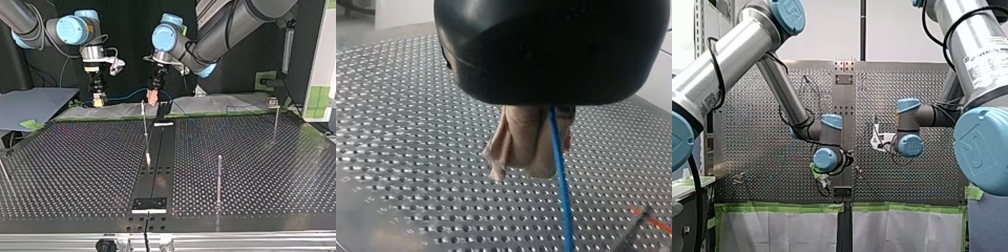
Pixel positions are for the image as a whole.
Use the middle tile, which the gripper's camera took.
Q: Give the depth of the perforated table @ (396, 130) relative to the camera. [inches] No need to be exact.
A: Roughly 18 in
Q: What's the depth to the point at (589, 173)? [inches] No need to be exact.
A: Roughly 19 in
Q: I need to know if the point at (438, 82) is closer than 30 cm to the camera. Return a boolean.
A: False
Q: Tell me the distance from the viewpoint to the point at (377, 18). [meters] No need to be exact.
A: Roughly 1.91 m
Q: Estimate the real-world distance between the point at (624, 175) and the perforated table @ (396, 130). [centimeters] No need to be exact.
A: Roughly 36 cm
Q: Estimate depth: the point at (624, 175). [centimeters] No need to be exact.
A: Roughly 51 cm
